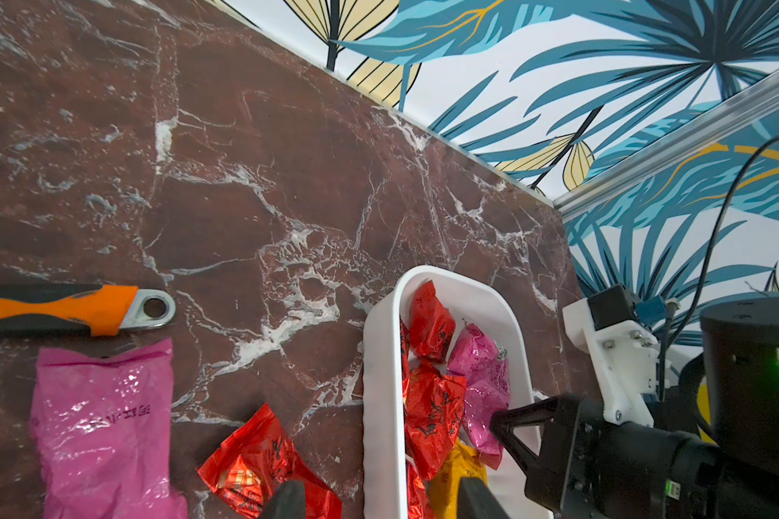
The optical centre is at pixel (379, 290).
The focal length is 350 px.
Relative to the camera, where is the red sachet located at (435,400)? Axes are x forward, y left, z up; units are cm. (29.0, -4.6, -8.3)
